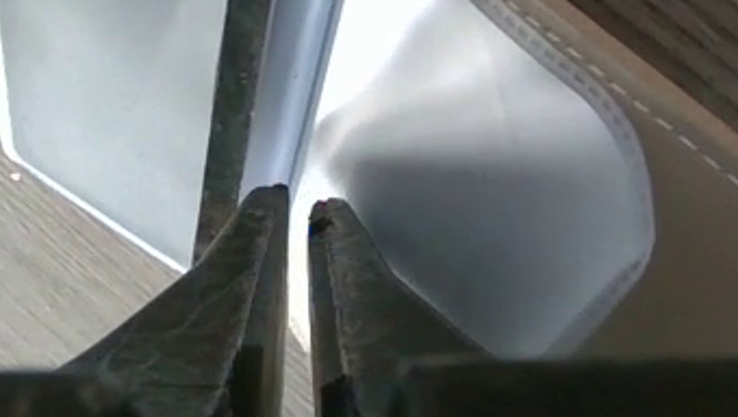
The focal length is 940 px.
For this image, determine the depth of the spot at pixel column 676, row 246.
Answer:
11.1 centimeters
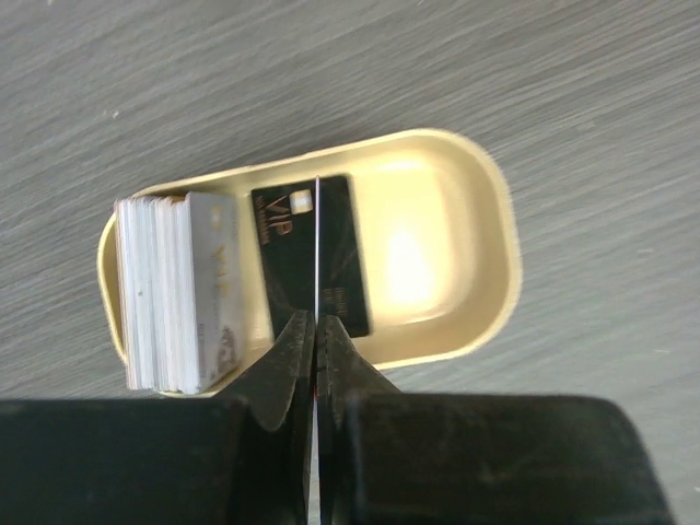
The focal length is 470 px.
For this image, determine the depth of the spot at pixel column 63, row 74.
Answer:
25.2 centimeters
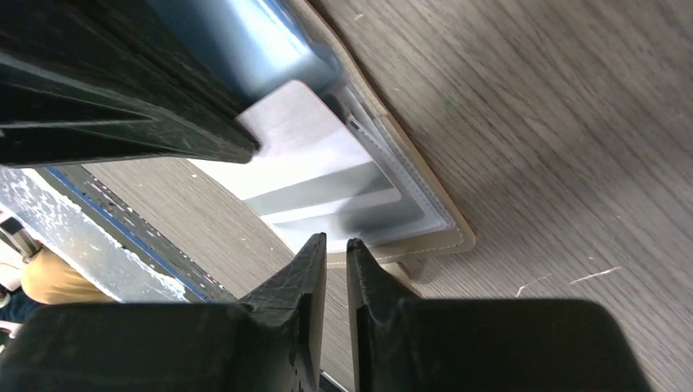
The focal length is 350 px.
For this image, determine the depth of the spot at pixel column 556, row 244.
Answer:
11.0 centimeters
